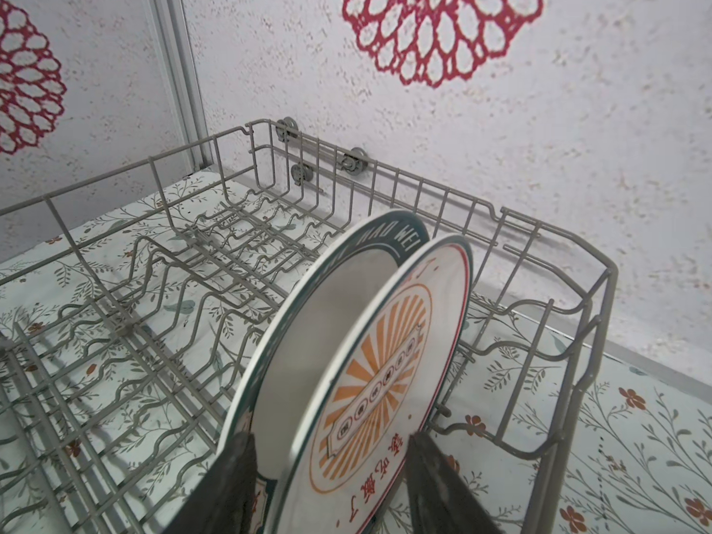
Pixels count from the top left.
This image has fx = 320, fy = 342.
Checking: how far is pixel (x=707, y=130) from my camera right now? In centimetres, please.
26.1
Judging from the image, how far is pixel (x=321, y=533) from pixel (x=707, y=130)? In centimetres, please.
36.6
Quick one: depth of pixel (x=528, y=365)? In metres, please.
0.310
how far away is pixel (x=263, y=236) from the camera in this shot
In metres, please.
0.412
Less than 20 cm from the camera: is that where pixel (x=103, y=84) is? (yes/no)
no
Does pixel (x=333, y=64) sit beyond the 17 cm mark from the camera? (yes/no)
yes
